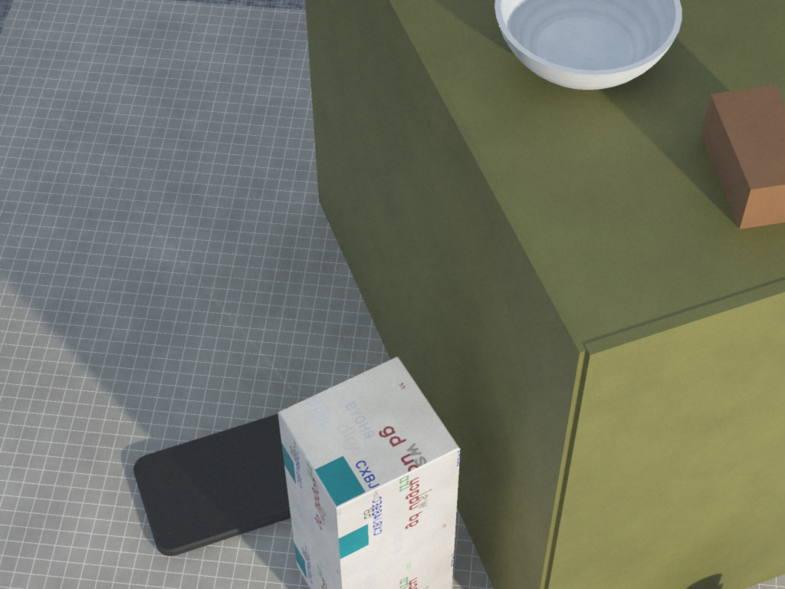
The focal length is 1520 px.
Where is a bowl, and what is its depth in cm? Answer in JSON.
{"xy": [589, 37], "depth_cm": 77.6}
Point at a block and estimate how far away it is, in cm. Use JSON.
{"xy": [749, 152], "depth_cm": 69.8}
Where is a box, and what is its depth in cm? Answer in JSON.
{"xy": [371, 485], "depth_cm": 80.5}
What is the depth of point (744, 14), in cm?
79.1
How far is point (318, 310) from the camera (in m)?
1.105
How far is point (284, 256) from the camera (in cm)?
113.4
